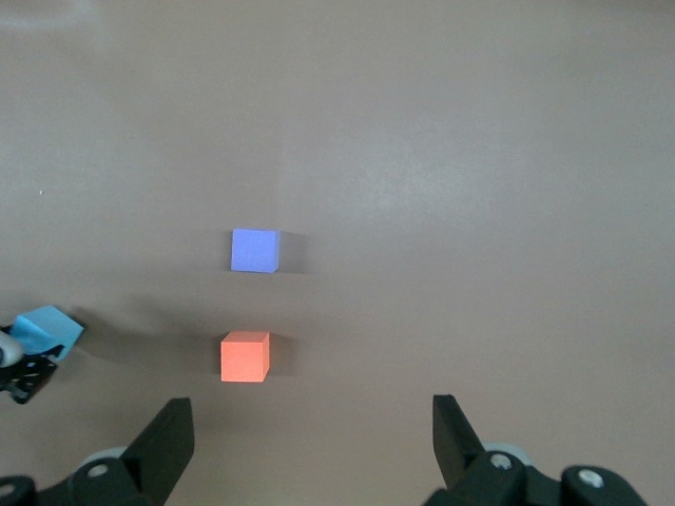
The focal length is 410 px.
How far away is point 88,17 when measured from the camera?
61.0 cm

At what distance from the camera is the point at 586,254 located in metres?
0.644

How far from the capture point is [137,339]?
65.9 cm

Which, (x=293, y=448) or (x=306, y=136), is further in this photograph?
(x=293, y=448)

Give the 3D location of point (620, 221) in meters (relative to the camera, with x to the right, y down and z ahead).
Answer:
(0.443, -0.052, 0.638)

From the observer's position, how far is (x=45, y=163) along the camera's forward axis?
63.1cm

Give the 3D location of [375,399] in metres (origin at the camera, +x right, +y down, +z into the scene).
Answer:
(0.059, 0.237, 0.669)

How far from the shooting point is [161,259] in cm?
64.6

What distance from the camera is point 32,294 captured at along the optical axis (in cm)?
65.1

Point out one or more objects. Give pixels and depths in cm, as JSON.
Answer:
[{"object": "orange block", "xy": [244, 356], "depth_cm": 59.8}, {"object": "blue block", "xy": [47, 329], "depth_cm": 57.7}, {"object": "purple block", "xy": [255, 251], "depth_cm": 57.9}]

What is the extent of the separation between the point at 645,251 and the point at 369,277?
0.442 m

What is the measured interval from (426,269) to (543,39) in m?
0.390

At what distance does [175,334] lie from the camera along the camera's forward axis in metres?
0.658

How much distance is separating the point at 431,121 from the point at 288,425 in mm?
539

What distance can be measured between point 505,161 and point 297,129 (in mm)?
325

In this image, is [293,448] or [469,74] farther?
[293,448]

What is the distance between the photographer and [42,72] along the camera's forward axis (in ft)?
2.025
